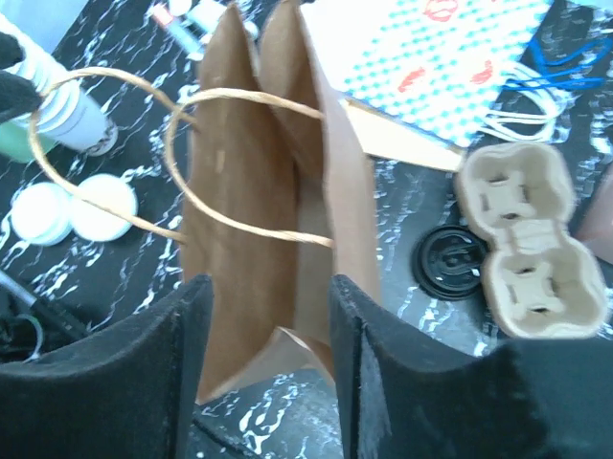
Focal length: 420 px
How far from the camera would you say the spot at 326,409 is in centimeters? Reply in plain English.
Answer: In this image, the depth of the spot at 326,409 is roughly 48.6 centimetres.
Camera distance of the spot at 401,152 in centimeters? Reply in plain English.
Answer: From where the picture was taken, the spot at 401,152 is about 54.0 centimetres away.
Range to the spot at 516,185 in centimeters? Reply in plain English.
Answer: The picture puts the spot at 516,185 at a depth of 49.0 centimetres.
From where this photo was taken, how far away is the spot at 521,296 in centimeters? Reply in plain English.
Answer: The spot at 521,296 is at a depth of 46.4 centimetres.
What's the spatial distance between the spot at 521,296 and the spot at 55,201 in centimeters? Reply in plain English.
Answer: The Euclidean distance from the spot at 521,296 to the spot at 55,201 measures 61.1 centimetres.
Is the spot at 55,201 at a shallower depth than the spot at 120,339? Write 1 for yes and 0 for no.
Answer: 0
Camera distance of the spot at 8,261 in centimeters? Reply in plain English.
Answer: The range from the camera to the spot at 8,261 is 58.7 centimetres.
